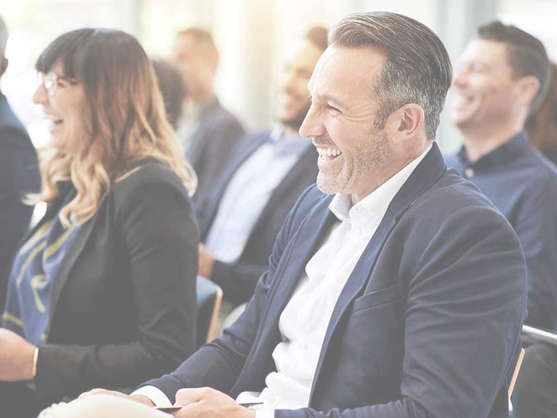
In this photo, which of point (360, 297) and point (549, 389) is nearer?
point (360, 297)

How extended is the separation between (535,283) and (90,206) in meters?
1.28

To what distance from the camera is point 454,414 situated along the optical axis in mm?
1189

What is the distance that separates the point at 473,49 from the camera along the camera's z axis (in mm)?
2809

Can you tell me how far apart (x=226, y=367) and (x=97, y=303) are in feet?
1.25

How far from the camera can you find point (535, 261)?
2.28 metres

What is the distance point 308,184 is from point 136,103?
3.71 ft

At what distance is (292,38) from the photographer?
4.69m

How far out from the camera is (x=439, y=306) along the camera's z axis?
1216 millimetres

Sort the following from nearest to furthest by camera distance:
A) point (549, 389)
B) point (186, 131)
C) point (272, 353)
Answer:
point (272, 353) → point (549, 389) → point (186, 131)

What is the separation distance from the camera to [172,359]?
1.75 meters

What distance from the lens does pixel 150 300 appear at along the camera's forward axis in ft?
5.65

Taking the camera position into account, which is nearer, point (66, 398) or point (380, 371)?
point (380, 371)

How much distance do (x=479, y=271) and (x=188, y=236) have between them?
0.75 m

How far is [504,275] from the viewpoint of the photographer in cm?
121

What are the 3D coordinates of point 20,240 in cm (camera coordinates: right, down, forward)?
(-73, 9, 221)

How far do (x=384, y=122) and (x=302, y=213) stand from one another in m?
0.33

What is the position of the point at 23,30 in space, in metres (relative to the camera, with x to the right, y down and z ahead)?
(-1.49, -1.05, 4.55)

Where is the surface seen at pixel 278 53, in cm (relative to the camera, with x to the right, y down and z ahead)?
(0, -96, 485)

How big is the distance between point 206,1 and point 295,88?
2.19 m

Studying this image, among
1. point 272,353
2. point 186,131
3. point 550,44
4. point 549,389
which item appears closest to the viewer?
point 272,353

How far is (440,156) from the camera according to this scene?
4.53 feet

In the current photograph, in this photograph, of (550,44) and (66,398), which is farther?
(550,44)
